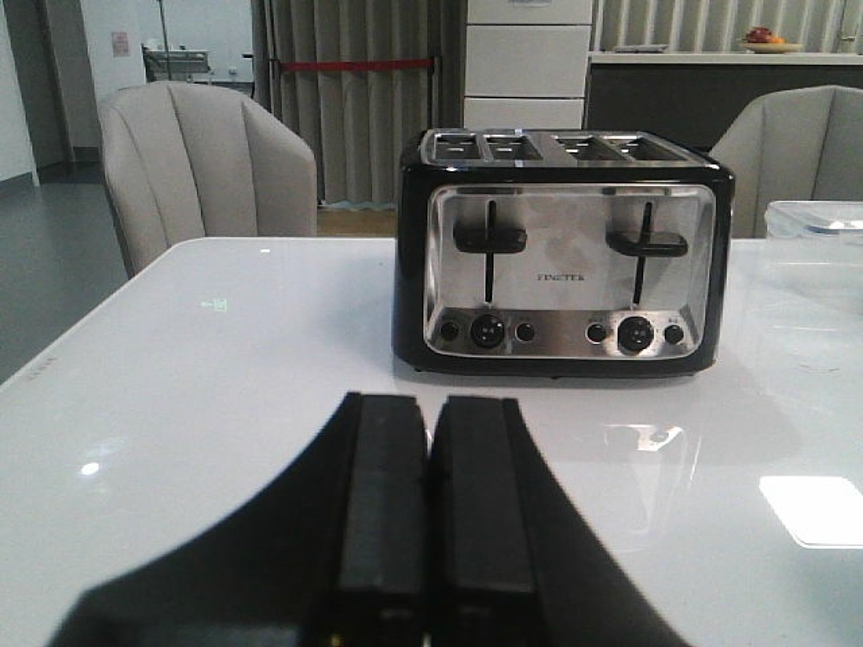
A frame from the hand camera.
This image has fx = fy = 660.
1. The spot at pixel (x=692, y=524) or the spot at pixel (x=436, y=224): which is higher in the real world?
the spot at pixel (x=436, y=224)
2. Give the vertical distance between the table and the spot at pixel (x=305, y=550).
21.0 centimetres
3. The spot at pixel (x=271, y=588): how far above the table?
21.2 centimetres
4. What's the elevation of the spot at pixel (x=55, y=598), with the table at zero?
0.0 centimetres
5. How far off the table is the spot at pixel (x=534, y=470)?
20.5 centimetres
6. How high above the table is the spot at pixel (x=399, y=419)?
20.4 centimetres
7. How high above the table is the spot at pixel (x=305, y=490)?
20.8 centimetres
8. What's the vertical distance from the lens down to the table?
26.2 centimetres
